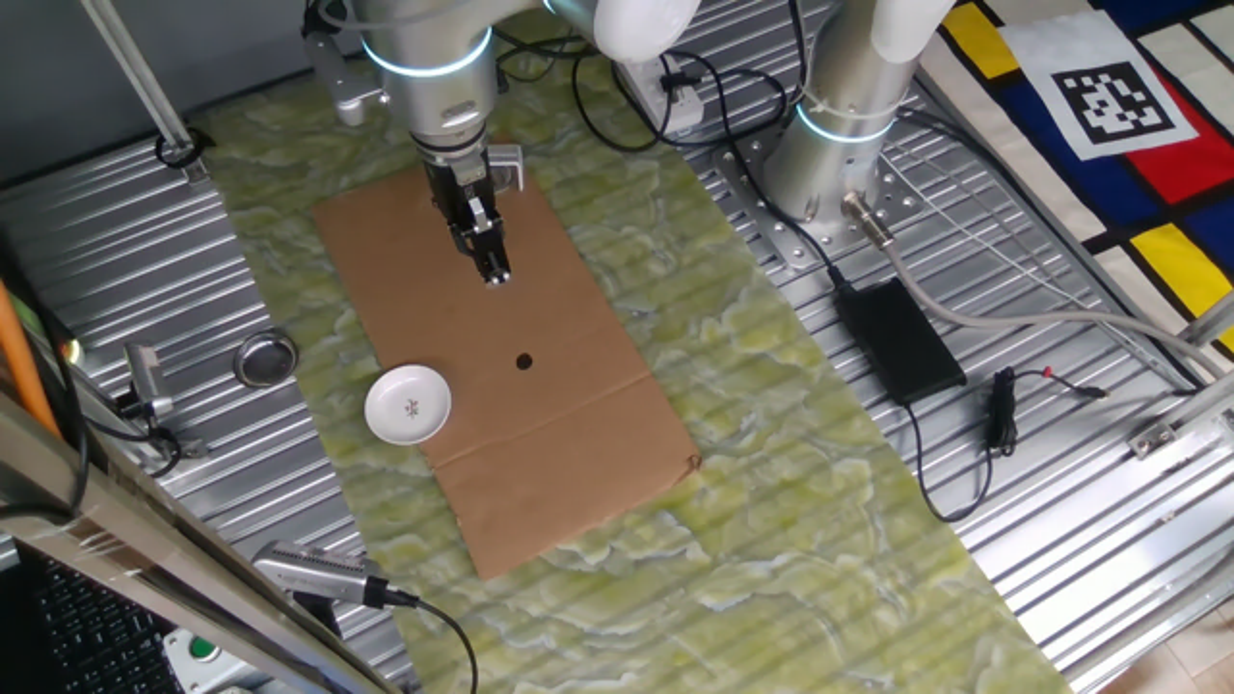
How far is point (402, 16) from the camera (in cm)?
63.9
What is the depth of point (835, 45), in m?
0.996
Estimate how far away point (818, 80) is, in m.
1.047
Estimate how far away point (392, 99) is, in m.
0.739
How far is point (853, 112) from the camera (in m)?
1.052
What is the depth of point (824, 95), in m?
1.053
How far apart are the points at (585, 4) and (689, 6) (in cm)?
8.1
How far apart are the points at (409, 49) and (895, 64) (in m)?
0.571
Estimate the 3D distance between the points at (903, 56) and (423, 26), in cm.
57.0
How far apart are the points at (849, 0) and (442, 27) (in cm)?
48.8
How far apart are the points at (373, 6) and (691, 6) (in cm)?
23.2
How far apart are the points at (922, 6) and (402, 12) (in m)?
0.549
